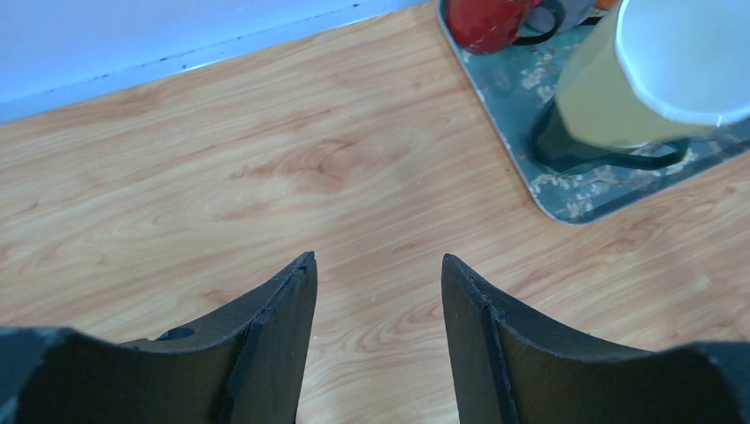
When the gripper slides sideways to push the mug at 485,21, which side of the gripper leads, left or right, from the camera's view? right
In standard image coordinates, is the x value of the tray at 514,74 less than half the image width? no
